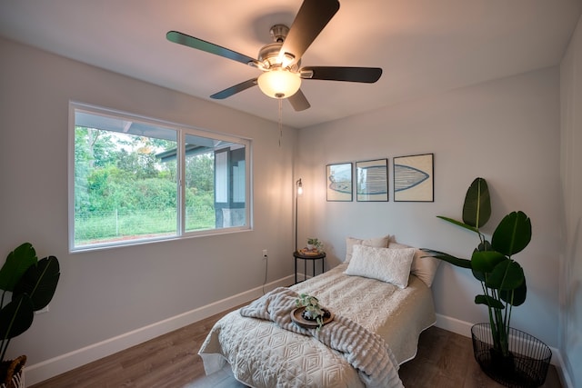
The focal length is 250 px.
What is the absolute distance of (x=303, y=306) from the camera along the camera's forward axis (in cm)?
190

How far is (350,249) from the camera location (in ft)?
10.5

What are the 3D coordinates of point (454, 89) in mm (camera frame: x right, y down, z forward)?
(1699, -1089, 2621)

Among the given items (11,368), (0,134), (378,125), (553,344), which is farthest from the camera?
(378,125)

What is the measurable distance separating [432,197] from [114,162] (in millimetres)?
3265

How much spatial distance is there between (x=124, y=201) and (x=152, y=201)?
252mm

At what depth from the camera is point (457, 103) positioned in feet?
8.54

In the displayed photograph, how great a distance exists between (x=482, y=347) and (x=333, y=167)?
2.47m

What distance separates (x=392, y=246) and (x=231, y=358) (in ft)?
6.72

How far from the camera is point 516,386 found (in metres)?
1.86

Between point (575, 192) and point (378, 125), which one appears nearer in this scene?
point (575, 192)

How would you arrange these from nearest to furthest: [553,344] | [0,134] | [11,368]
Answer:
[11,368], [0,134], [553,344]

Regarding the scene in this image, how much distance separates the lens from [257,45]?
1.86 meters

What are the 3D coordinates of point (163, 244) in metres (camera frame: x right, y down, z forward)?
(-1.33, 0.53, 2.62)

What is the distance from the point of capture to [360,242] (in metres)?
3.14

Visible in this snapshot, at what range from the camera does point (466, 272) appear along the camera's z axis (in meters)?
2.56

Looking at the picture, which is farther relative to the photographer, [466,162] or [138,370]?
[466,162]

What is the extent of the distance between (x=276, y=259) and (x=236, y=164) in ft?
4.98

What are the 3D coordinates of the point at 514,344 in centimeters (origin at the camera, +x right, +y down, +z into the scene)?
(203, 137, 229)

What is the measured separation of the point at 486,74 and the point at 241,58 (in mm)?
2265

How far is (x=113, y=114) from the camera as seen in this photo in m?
2.35

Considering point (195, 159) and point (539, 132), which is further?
point (195, 159)

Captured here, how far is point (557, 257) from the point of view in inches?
83.7
